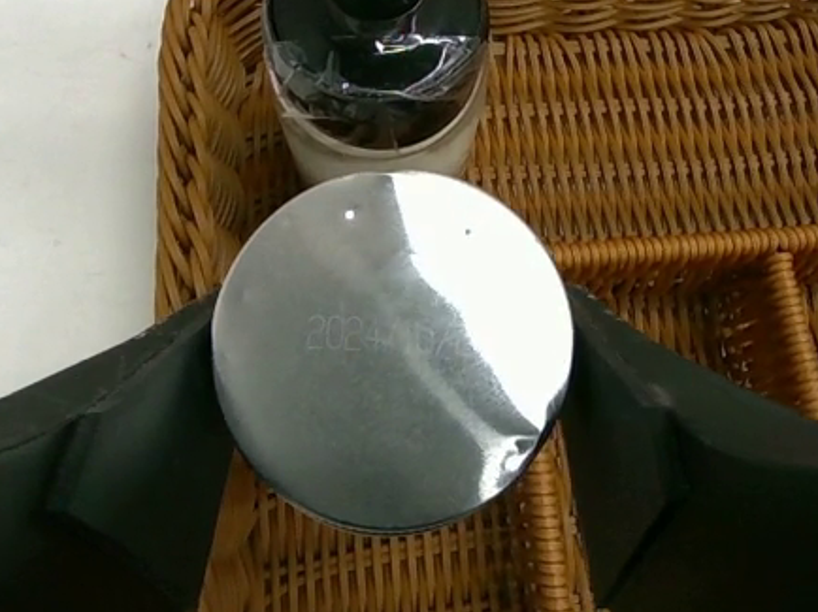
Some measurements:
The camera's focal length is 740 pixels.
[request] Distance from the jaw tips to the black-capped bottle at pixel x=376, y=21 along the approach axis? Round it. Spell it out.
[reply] Six centimetres
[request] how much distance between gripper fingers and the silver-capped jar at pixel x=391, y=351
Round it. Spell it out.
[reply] Four centimetres
